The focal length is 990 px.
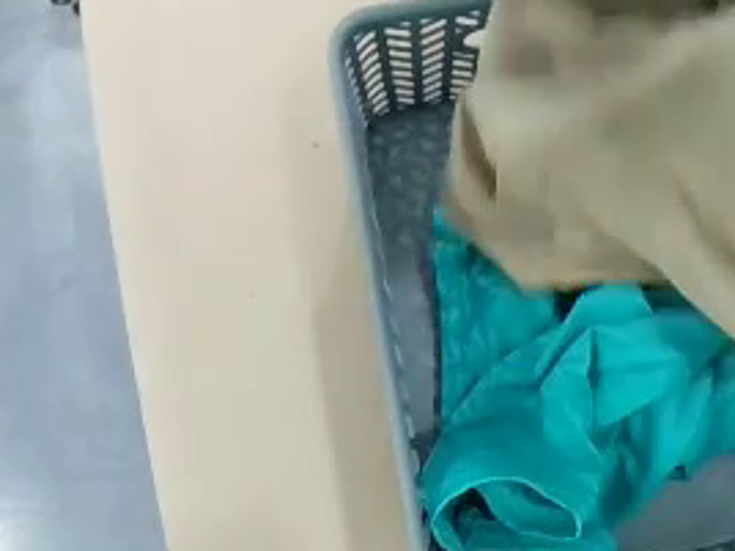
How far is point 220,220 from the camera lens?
0.572 m

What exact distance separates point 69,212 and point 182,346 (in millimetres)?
1000

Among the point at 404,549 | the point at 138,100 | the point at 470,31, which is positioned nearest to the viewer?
the point at 470,31

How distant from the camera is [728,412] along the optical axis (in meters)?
0.494

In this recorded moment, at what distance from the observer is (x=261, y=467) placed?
1.798 ft

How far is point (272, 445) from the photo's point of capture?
21.65 inches

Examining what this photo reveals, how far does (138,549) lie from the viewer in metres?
1.398

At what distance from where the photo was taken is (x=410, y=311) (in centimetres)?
55.5

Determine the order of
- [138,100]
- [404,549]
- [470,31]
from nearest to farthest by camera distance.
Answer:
1. [470,31]
2. [404,549]
3. [138,100]

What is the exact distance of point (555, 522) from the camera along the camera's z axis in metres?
0.441

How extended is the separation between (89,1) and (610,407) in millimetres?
400

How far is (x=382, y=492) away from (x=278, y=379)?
86 mm

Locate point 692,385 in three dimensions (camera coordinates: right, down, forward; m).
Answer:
(0.165, 0.053, 0.484)

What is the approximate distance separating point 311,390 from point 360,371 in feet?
0.098

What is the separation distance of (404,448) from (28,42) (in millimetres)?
1334

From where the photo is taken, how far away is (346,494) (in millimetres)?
544

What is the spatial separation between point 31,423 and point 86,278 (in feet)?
0.775

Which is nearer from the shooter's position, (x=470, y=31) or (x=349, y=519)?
(x=470, y=31)

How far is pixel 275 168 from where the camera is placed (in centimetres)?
57.6

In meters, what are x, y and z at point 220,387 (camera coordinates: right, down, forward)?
(-0.083, 0.063, 0.556)

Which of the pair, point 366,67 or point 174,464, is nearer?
point 366,67

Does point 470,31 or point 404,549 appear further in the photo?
point 404,549

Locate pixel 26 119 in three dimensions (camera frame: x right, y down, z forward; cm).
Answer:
(-54.3, -25.9, 151.4)
